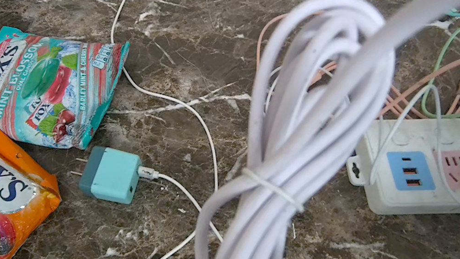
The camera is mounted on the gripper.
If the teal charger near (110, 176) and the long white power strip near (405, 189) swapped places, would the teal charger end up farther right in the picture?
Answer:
yes
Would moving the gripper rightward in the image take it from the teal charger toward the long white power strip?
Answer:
yes
